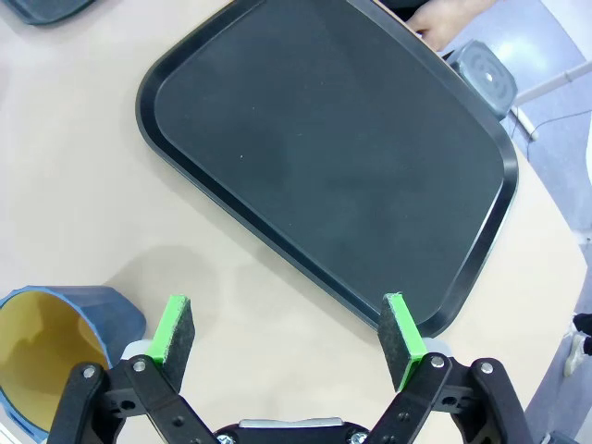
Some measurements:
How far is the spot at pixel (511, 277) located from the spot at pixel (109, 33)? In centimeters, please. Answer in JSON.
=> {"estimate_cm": 49.4}
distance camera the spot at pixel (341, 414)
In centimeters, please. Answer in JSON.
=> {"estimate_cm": 26.6}
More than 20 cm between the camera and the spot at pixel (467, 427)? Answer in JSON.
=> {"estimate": false}
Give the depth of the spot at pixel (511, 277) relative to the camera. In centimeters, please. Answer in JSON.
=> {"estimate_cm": 32.6}
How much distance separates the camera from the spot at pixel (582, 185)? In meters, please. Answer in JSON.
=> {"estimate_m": 1.607}
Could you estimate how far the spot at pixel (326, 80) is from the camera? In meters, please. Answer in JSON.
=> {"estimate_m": 0.282}
